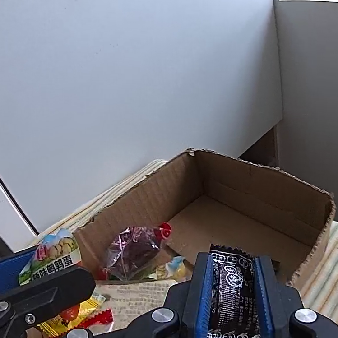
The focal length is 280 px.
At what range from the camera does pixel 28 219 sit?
31.5 cm

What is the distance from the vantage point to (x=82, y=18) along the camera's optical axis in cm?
29.2

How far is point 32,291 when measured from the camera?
100mm

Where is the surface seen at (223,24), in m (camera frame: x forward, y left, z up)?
(0.444, -0.085, 0.259)

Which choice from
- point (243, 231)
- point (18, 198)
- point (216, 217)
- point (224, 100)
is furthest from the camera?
point (224, 100)

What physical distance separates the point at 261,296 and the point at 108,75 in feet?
1.067

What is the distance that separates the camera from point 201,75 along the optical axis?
449 millimetres

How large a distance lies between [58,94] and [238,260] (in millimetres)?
283

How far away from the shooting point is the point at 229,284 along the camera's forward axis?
100mm

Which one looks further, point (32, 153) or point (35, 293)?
point (32, 153)

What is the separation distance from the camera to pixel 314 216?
19.9 cm

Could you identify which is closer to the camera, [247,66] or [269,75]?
[247,66]

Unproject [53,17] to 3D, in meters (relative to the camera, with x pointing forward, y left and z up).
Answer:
(0.268, 0.141, 0.172)

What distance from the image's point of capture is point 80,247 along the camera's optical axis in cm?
23.4

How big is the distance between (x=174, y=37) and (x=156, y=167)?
7.76 inches

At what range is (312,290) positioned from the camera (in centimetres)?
18.3

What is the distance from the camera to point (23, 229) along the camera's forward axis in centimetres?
30.6

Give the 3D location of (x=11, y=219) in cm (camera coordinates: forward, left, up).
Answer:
(29.2, 19.2, -5.5)

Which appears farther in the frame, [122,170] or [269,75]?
[269,75]

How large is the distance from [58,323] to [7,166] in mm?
196

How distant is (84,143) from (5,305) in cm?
27.4

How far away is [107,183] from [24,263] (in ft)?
0.831

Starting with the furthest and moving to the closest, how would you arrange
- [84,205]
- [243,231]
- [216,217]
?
[84,205] → [216,217] → [243,231]
